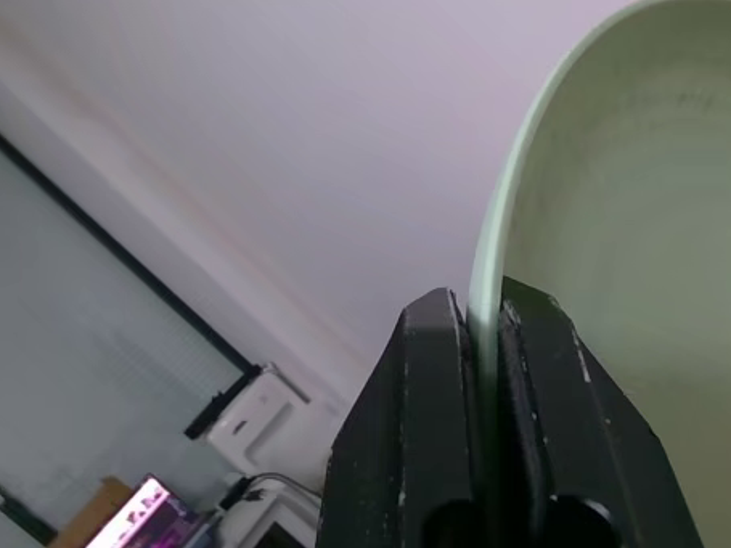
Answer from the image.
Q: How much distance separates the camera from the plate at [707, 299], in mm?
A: 140 millimetres
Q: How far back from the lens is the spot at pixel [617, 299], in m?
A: 0.126 metres
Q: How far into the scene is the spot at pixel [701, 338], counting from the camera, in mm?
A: 135 millimetres
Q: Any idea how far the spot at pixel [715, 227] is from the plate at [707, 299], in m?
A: 0.020 metres
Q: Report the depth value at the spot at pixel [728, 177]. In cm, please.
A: 15.1 centimetres
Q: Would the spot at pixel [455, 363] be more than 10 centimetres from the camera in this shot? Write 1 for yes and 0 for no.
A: 0
